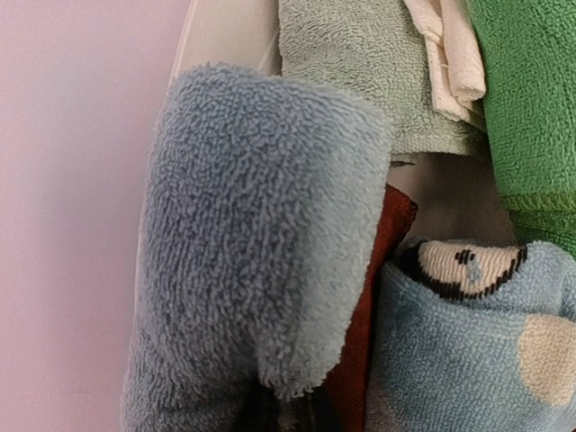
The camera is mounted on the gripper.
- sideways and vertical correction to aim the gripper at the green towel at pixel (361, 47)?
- Right by 28 millimetres, up by 104 millimetres
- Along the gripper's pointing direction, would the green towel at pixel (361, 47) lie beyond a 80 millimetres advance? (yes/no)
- No
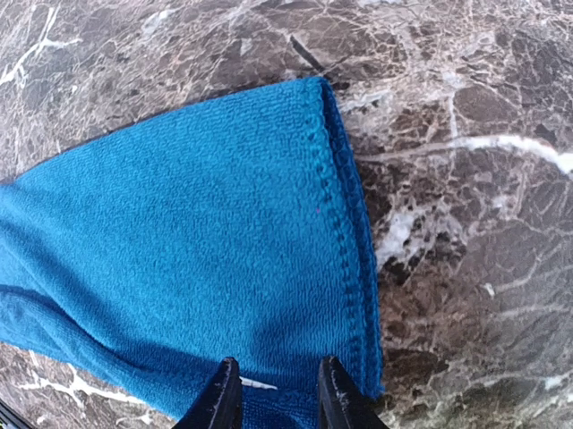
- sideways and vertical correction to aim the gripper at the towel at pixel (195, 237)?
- Left by 29 millimetres, up by 36 millimetres
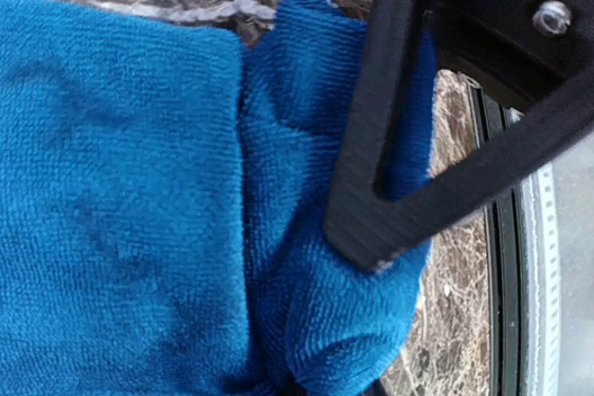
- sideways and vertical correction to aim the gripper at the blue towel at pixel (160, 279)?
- Left by 38 millimetres, up by 35 millimetres
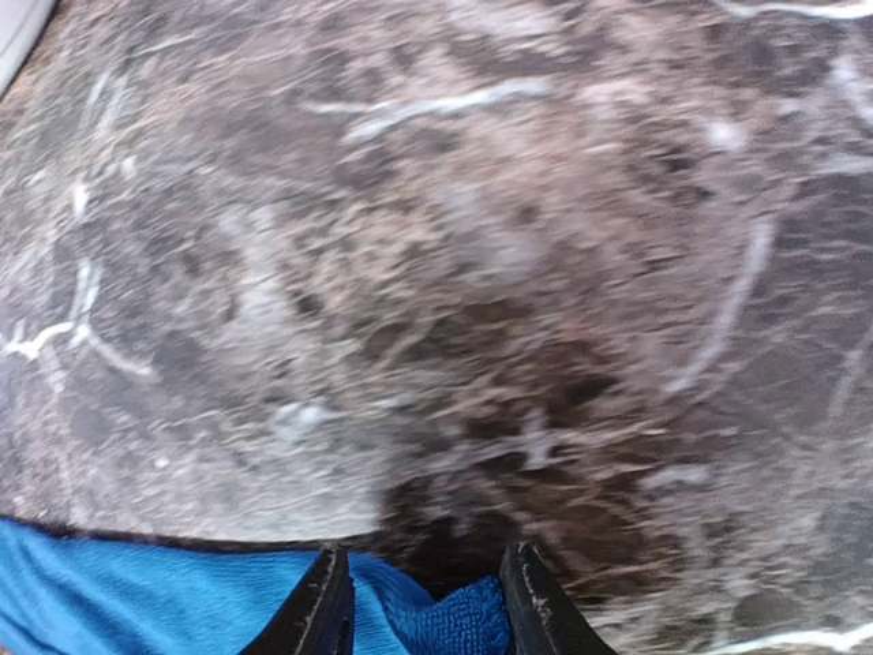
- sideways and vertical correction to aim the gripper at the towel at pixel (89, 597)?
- Left by 141 millimetres, down by 74 millimetres
